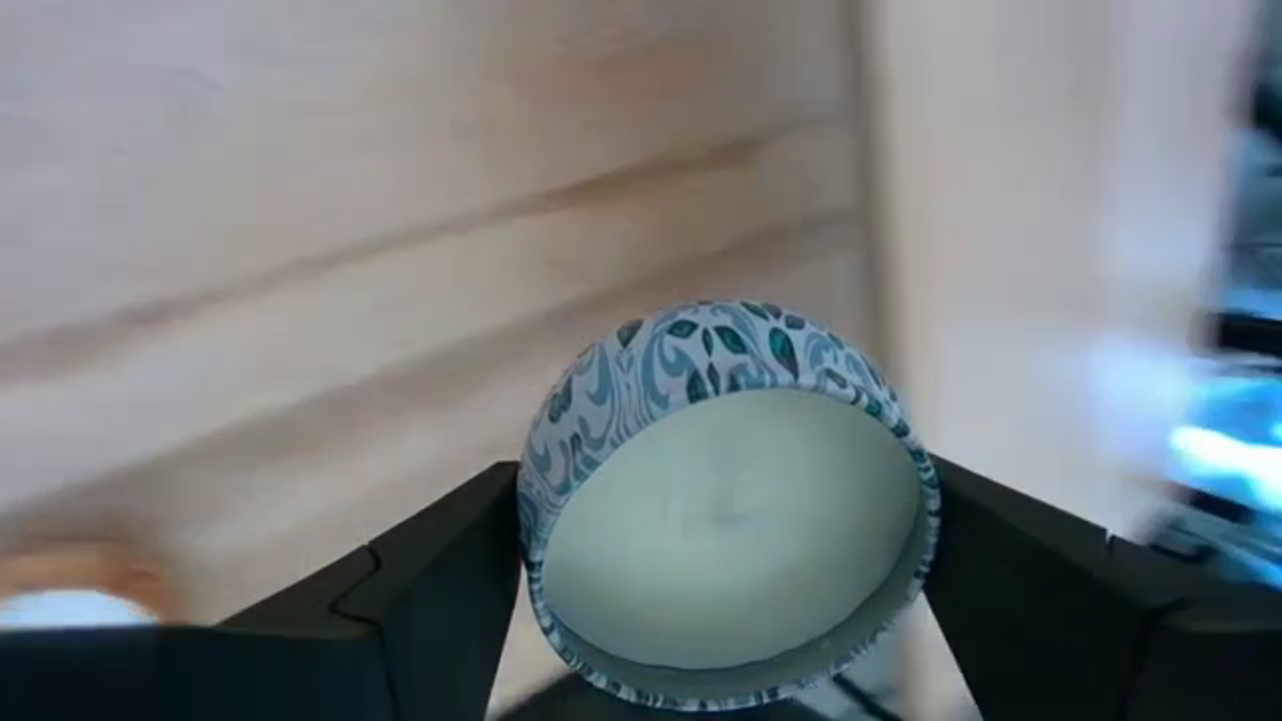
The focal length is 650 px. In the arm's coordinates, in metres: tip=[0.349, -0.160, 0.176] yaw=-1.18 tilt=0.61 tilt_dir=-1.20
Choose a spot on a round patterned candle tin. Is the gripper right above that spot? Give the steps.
Round patterned candle tin: at (724, 499)
Spot straight below the gripper: (705, 480)
Error right in the picture ≈ -0.009 m, after correcting for the viewing angle (in raw pixels, the point is right of the landing spot)
Error up in the picture ≈ 0.007 m, after correcting for the viewing angle (in raw pixels, the point is below the landing spot)
Picture right, in the arm's axes = (cos(yaw), sin(yaw)) = (cos(-1.18), sin(-1.18)) = (0.381, -0.925)
Picture up, in the arm's axes = (-sin(yaw), cos(yaw)) = (0.925, 0.381)
Move = error right × picture right + error up × picture up = -0.009 × (0.381, -0.925) + 0.007 × (0.925, 0.381) = (0.003, 0.011) m
New position = tip + move = (0.349, -0.160) + (0.003, 0.011) = (0.352, -0.149) m
Length of the move = √(0.003² + 0.011²) = 0.011 m
Lined up (within 0.02 m)? 0.011 < 0.02, so yes
